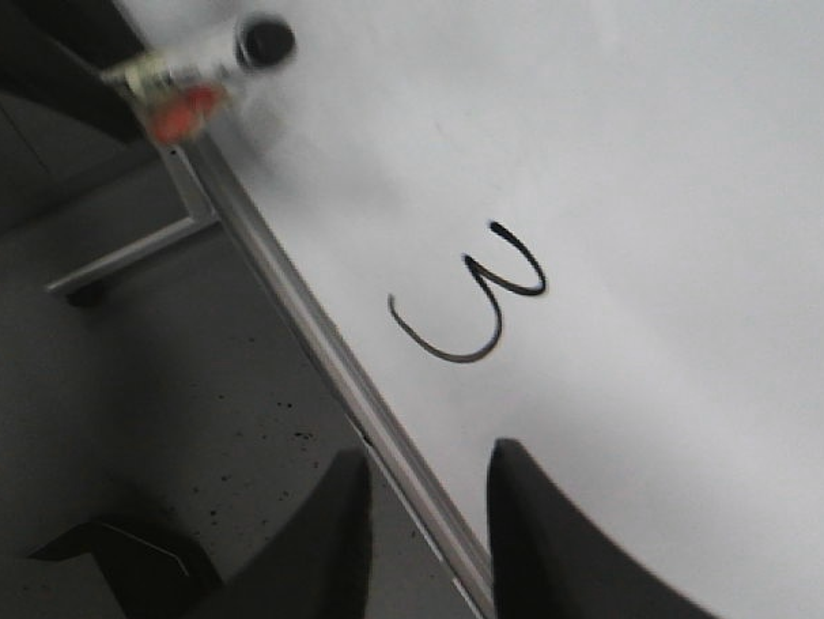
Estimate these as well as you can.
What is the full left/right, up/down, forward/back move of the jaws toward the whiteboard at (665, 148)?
right 80 mm, up 43 mm and forward 133 mm
